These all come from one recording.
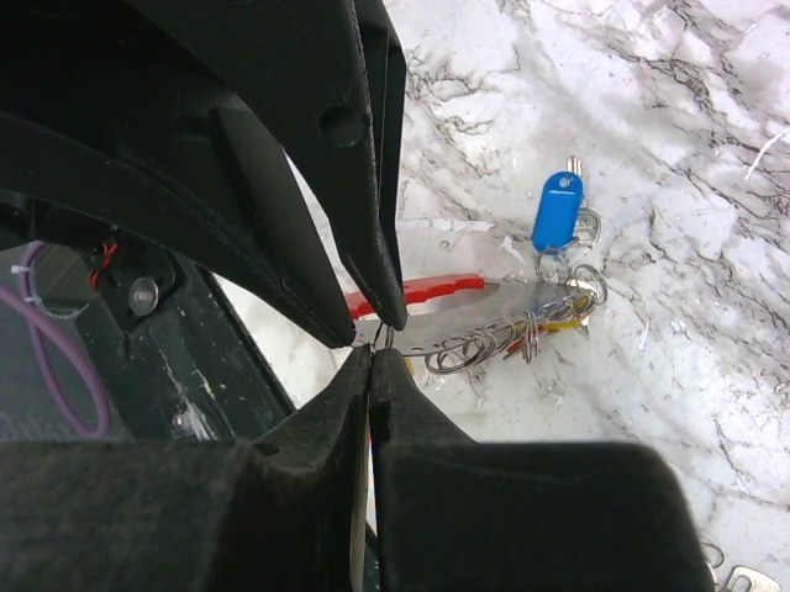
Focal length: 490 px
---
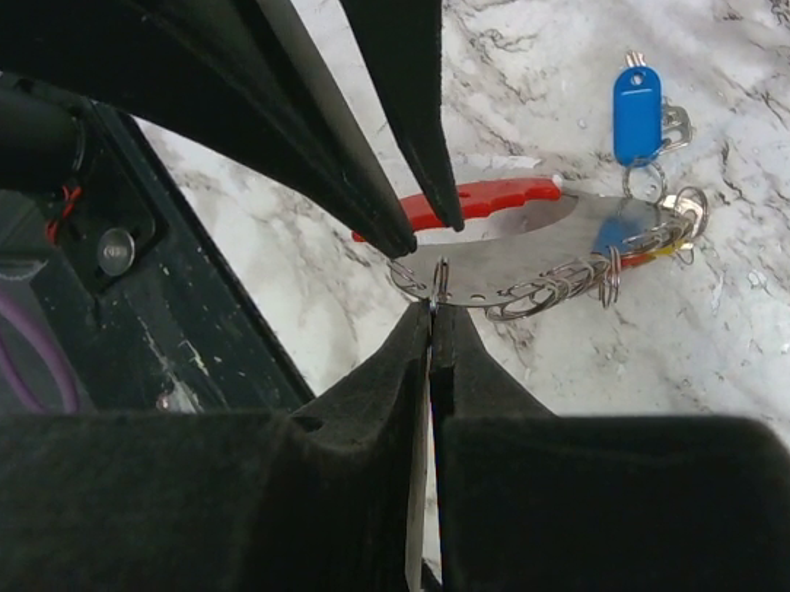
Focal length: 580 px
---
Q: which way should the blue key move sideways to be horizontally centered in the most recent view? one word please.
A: left
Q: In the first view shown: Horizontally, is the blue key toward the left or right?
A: right
